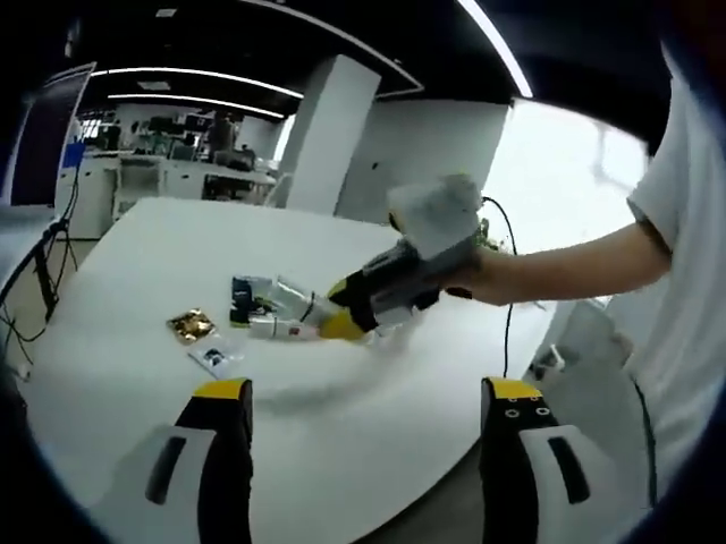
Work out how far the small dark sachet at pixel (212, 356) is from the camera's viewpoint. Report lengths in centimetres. 25.0 cm.
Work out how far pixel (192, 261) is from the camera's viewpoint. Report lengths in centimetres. 42.4 cm.
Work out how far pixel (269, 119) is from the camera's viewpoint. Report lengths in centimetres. 439.5 cm.
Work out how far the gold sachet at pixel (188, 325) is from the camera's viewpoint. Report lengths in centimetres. 27.1 cm.
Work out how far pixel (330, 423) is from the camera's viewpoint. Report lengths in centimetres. 23.2 cm.
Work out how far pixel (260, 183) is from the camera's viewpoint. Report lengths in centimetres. 219.4 cm.
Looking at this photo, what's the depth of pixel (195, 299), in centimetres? 32.8 cm.
